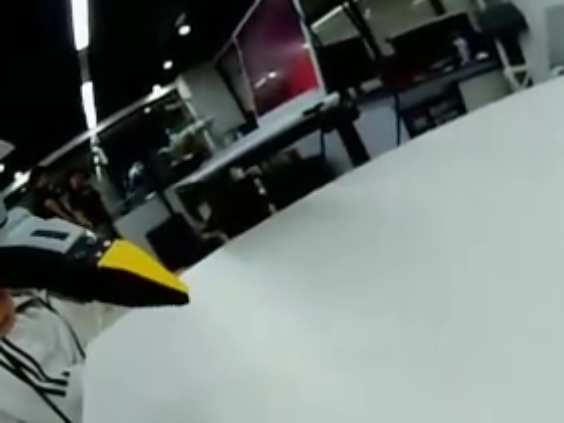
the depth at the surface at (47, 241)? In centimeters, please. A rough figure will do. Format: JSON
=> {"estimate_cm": 20}
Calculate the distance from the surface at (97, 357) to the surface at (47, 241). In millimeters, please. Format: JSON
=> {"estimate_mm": 270}
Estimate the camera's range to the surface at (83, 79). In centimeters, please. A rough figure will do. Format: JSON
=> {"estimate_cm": 379}
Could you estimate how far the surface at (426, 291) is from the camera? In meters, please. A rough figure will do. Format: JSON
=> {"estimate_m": 0.24}
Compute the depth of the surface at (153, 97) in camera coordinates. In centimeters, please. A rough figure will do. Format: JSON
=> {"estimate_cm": 477}
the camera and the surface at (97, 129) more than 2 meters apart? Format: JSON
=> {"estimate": true}
